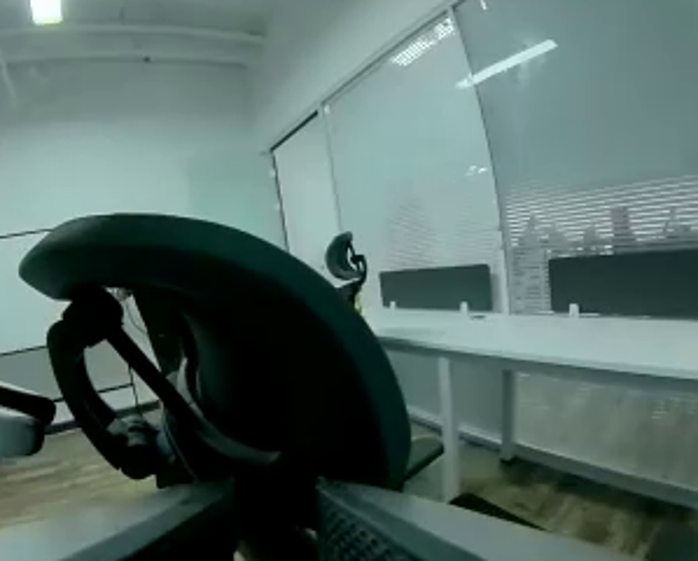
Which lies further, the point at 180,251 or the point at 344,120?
the point at 344,120

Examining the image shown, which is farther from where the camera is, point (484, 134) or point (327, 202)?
point (327, 202)

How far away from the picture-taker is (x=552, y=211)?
1544 mm

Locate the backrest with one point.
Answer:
(220, 337)

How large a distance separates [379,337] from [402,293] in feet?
2.253

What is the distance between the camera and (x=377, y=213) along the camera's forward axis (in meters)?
2.416

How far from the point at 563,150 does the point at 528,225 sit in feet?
1.211

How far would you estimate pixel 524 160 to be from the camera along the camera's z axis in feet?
5.265

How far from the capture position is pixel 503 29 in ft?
5.028

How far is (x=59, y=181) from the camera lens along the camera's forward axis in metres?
2.469

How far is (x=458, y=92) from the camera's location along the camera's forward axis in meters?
1.799

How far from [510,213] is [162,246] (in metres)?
1.836

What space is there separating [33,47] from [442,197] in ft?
11.978

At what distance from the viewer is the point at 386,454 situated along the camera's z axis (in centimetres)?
13.6

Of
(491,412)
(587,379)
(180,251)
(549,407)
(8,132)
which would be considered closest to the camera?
(180,251)

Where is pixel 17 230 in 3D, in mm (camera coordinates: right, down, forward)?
(-2852, -506, 2246)

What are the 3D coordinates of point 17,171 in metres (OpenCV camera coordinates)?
(-2.895, -1.060, 2.251)

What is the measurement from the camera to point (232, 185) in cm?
336.1
